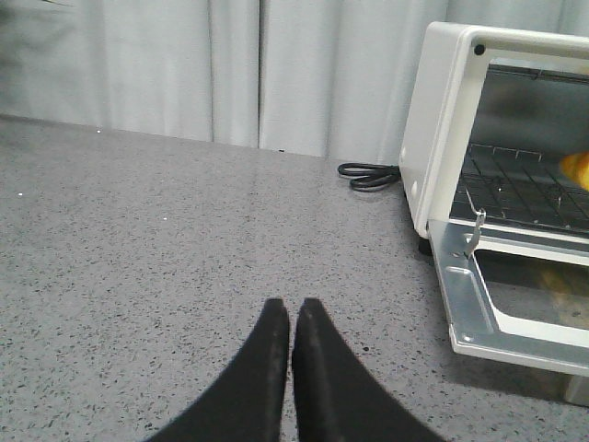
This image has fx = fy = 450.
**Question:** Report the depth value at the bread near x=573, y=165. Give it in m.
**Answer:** Close to 0.427 m.

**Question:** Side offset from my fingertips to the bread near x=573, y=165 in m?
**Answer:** 0.265 m to the right, roughly.

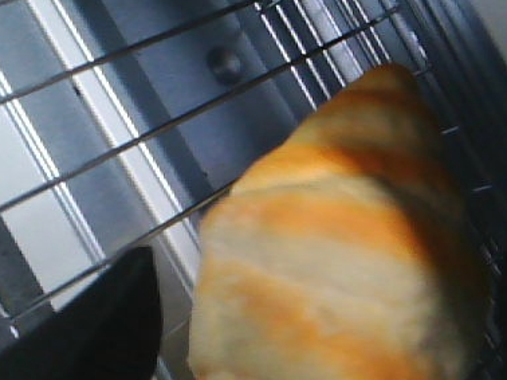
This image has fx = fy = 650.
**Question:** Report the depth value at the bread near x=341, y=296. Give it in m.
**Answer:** Close to 0.140 m.

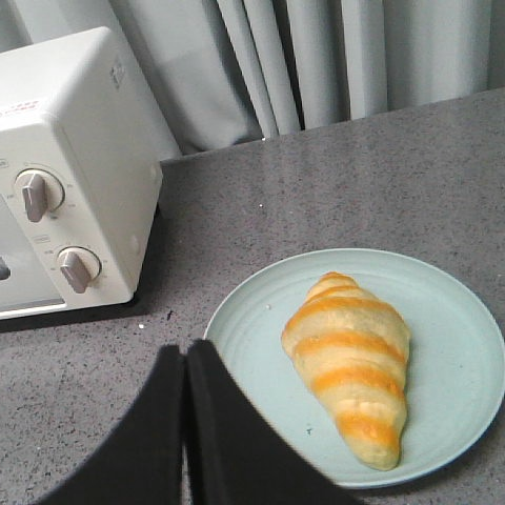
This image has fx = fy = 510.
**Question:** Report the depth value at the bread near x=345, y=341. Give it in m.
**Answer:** Close to 0.337 m.

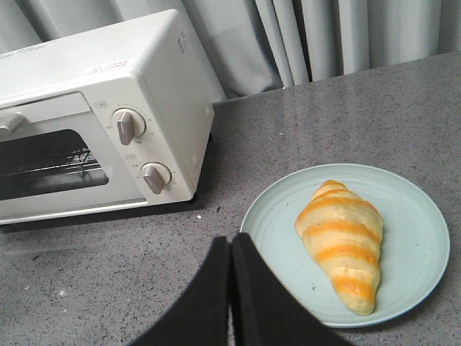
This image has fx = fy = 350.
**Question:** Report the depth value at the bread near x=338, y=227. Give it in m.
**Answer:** Close to 0.337 m.

